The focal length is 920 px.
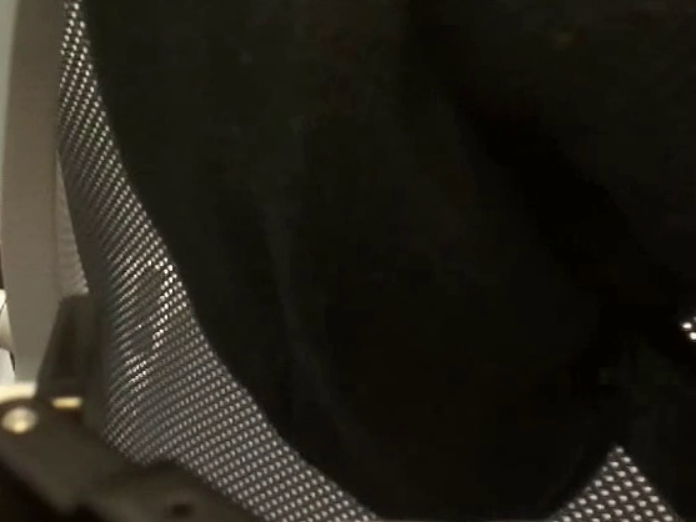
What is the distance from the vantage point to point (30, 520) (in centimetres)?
10.3

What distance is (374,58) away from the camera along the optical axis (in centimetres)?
10.9

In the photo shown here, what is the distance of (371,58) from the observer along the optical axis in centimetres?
11.0

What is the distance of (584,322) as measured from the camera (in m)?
0.133

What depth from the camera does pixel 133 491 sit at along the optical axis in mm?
92

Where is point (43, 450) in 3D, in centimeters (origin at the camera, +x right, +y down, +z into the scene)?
(-3.6, 2.2, 10.5)

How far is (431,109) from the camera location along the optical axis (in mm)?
113

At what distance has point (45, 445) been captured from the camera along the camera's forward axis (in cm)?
10.6

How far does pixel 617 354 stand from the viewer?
0.476 ft

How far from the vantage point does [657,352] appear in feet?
0.480
